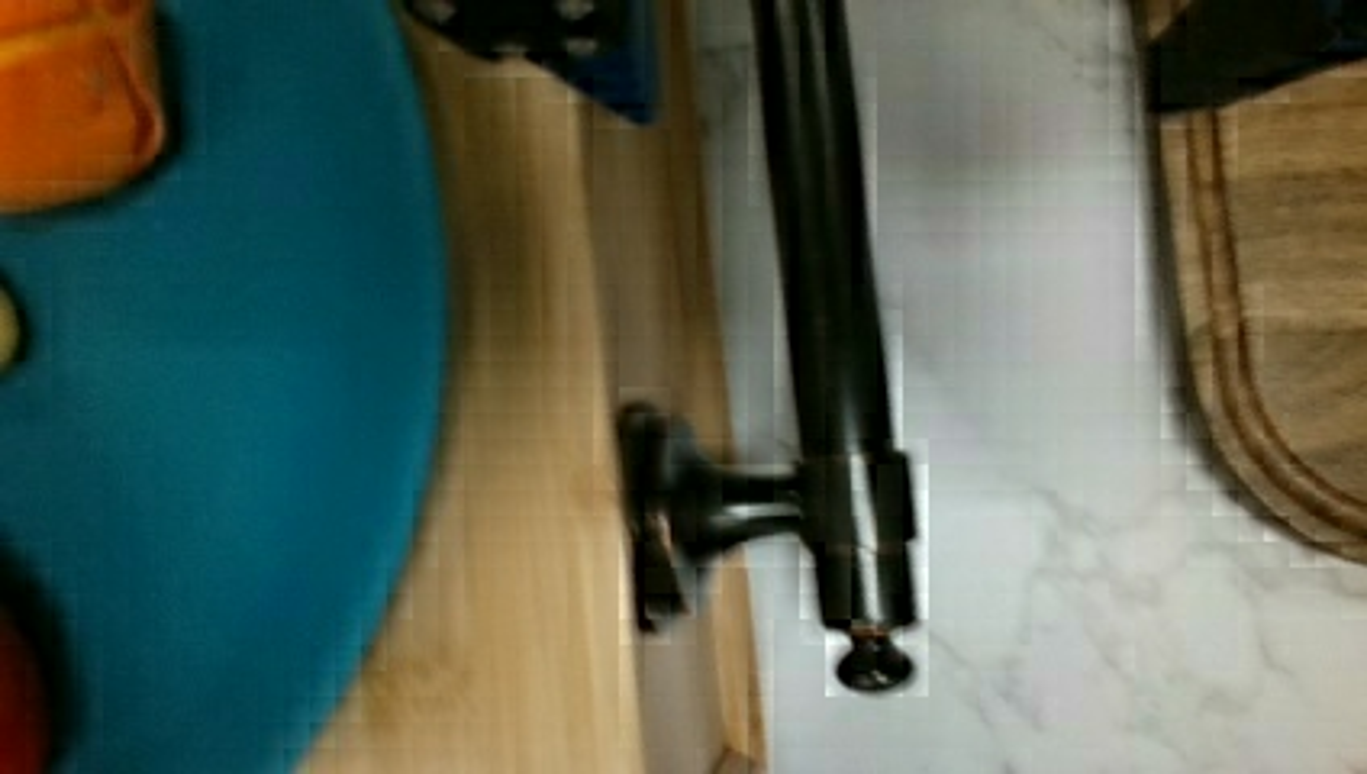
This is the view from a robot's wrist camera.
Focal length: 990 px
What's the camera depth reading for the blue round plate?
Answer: 19.2 cm
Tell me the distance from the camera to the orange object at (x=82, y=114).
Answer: 17.0 cm
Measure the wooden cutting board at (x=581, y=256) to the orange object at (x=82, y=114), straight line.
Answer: 8.7 cm
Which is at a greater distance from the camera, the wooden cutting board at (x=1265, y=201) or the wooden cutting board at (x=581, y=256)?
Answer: the wooden cutting board at (x=1265, y=201)
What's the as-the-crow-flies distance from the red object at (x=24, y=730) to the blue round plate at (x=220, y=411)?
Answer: 6.5 cm
